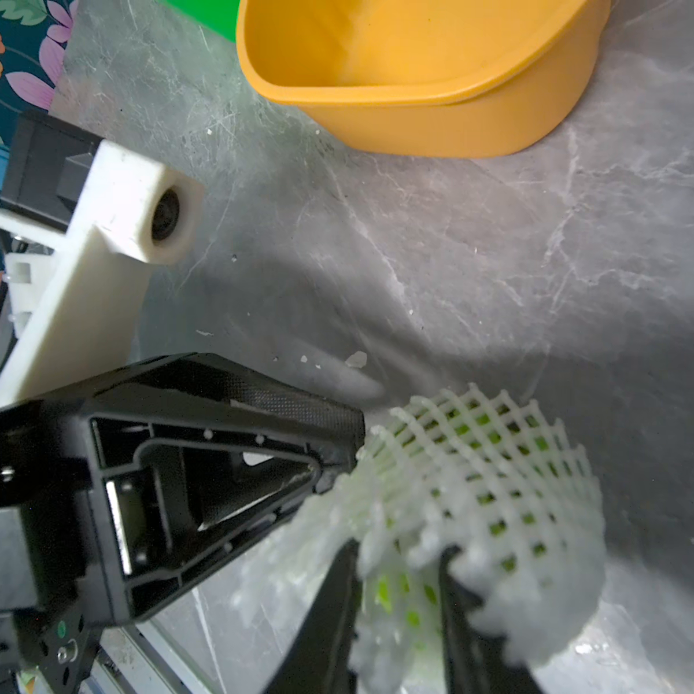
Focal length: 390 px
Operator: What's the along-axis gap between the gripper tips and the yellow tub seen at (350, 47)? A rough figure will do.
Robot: 0.21 meters
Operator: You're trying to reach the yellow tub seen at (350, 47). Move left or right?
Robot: Left
